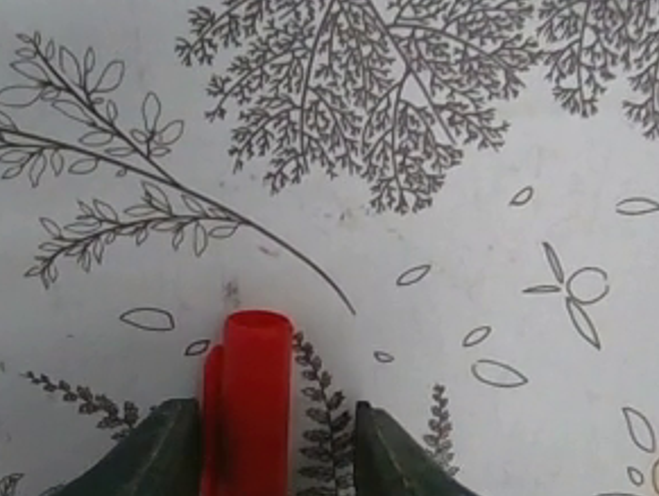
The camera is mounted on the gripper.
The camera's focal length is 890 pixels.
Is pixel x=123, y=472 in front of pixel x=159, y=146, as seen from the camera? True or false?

True

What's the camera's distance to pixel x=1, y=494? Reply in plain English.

The depth of pixel x=1, y=494 is 14.8 centimetres.

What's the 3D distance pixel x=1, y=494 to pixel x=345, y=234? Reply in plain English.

The distance from pixel x=1, y=494 to pixel x=345, y=234 is 7.4 centimetres.

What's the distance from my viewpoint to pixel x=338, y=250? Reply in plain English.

From the lens, pixel x=338, y=250 is about 14.4 centimetres away.

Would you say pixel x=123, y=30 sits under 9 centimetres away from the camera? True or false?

False

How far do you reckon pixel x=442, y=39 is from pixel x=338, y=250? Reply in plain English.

The segment joining pixel x=442, y=39 and pixel x=338, y=250 has a length of 3.6 centimetres.

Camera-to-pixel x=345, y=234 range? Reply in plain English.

The picture puts pixel x=345, y=234 at a depth of 14.4 centimetres.

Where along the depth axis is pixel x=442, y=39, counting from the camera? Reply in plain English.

From the viewpoint of this photo, pixel x=442, y=39 is 13.8 centimetres away.

